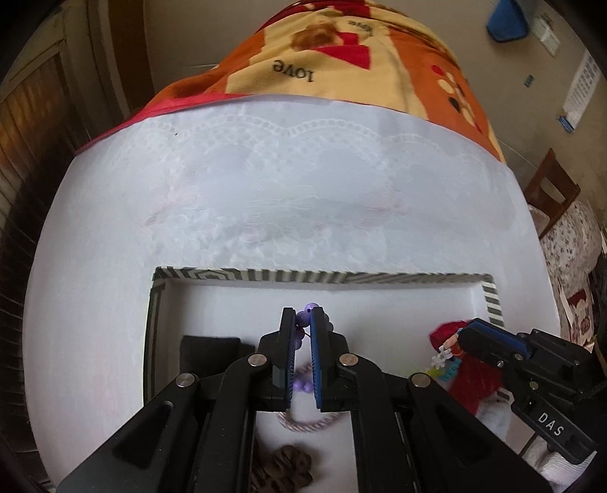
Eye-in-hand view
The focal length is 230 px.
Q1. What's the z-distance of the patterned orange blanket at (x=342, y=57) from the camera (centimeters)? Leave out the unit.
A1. 22.6

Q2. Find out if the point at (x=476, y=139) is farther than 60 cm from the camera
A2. nope

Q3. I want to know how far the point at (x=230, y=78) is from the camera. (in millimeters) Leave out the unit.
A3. 203

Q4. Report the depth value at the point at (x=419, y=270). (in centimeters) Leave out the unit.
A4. 22.6

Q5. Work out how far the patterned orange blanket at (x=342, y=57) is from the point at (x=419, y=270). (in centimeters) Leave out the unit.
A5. 29.0

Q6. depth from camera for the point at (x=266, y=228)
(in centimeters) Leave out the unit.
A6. 20.6

